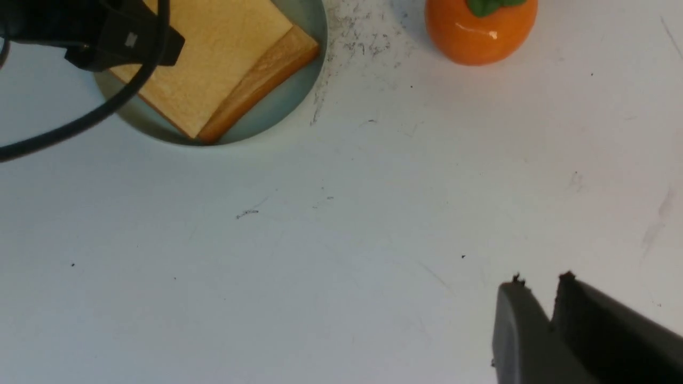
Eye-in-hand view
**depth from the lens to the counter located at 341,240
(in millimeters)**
Close to 361 mm.

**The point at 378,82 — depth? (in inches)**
Roughly 15.6 in from the viewpoint.

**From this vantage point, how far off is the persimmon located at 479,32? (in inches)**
The depth is 13.7 in.

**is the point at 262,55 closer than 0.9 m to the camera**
yep

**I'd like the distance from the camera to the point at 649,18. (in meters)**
Roughly 0.410 m.

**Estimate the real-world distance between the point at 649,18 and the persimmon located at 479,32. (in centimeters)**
It comes to 17.5 cm.

